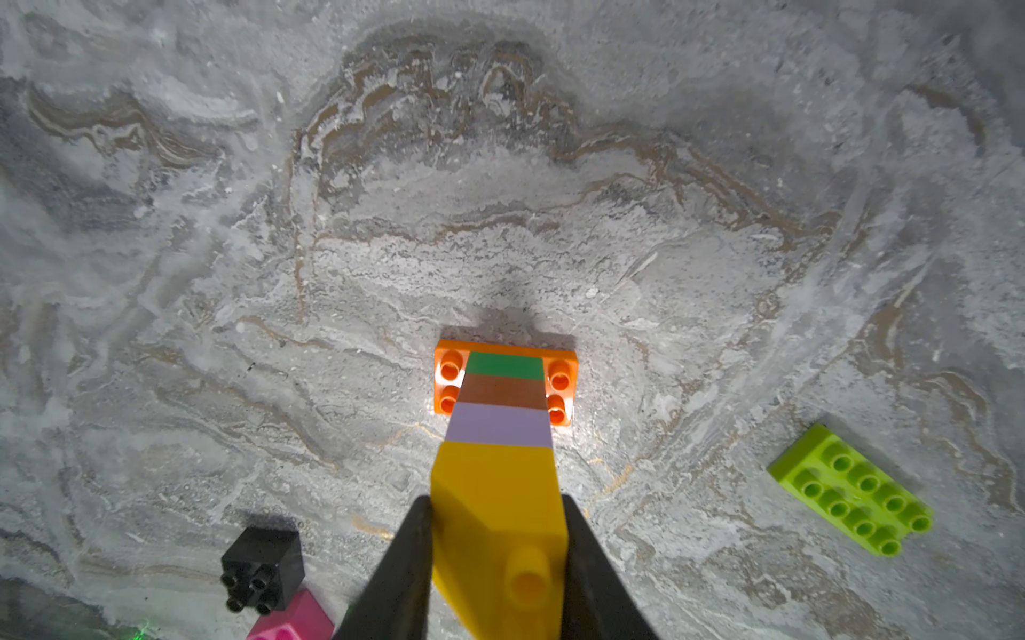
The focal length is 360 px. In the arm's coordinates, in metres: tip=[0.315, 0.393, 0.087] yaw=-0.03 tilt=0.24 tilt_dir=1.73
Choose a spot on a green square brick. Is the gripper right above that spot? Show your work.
Green square brick: at (820, 470)
Where the gripper would land: (499, 517)
Error right in the picture ~ 0.143 m
Error up in the picture ~ -0.031 m, after correcting for the viewing angle (in raw pixels, the point is above the landing spot)
Picture right, in the arm's axes = (cos(yaw), sin(yaw)) = (cos(-0.03), sin(-0.03)) = (1.000, -0.030)
Picture up, in the arm's axes = (-sin(yaw), cos(yaw)) = (0.030, 1.000)
Move = error right * picture right + error up * picture up = 0.143 * (1.000, -0.030) + (-0.031) * (0.030, 1.000) = (0.142, -0.035) m
New position = tip + move = (0.315, 0.393) + (0.142, -0.035) = (0.457, 0.358) m
Distance to move = sqrt(0.142**2 + (-0.035)**2) = 0.146 m
Lined up (within 0.02 m)? 0.146 >= 0.02, so no
